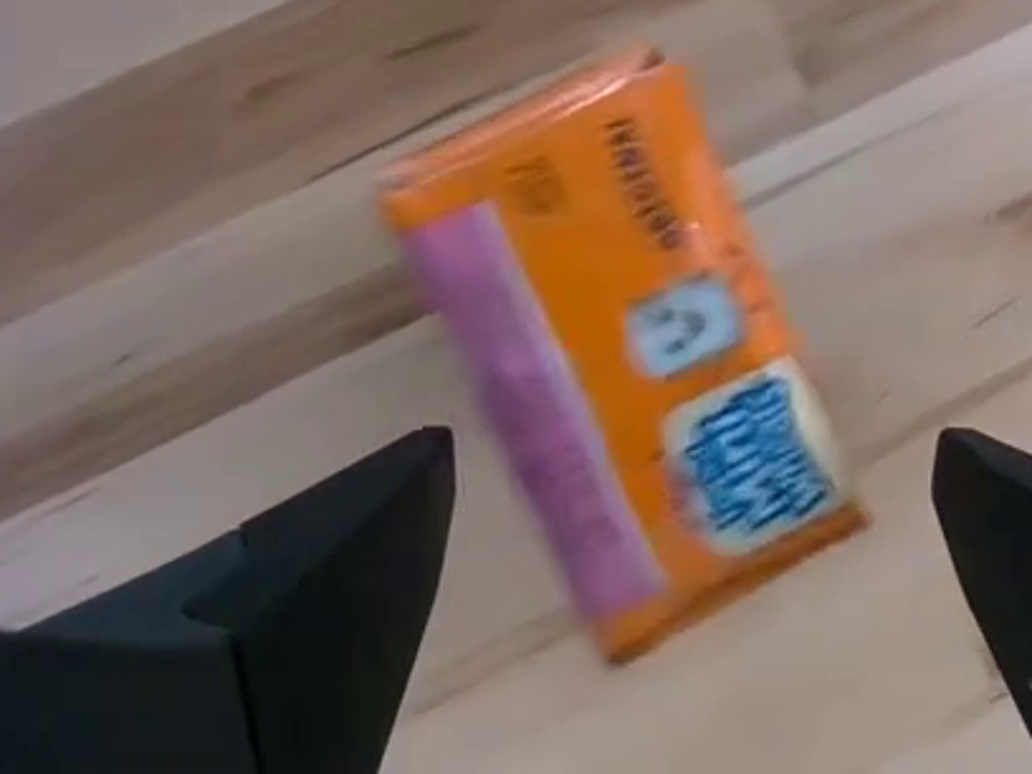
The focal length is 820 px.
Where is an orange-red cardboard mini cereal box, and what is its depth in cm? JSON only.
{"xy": [626, 345], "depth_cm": 10.6}
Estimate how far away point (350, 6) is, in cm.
21.5
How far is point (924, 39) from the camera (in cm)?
23.5
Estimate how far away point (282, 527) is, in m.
0.07
